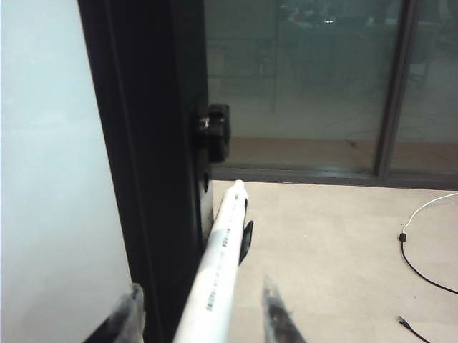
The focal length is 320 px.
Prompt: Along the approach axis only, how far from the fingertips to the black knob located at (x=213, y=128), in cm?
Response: ~4.3 centimetres

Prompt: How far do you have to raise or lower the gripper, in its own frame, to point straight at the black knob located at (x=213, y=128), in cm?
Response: up: 3.4 centimetres

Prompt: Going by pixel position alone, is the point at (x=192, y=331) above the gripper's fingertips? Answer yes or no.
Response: no

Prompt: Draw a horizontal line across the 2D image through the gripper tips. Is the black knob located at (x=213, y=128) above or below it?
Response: above

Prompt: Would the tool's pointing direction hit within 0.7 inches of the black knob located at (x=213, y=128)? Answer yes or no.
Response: no

